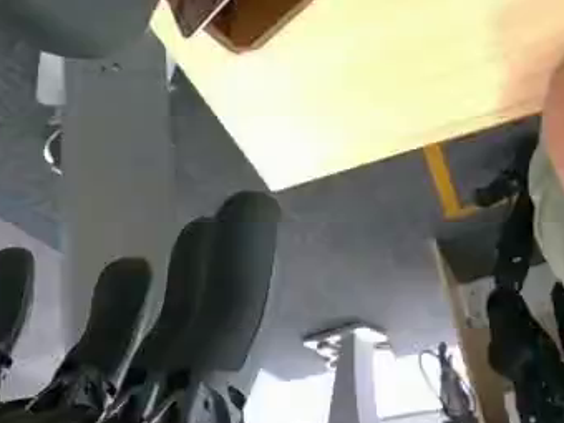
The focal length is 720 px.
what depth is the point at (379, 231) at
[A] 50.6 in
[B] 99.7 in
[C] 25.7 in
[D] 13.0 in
B
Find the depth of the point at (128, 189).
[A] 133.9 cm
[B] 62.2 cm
A
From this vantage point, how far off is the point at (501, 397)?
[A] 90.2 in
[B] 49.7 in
A
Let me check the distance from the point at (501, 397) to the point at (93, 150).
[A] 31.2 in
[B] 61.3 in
B
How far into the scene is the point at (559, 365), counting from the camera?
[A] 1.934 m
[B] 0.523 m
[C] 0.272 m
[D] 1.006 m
A
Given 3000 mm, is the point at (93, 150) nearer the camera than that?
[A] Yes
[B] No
A
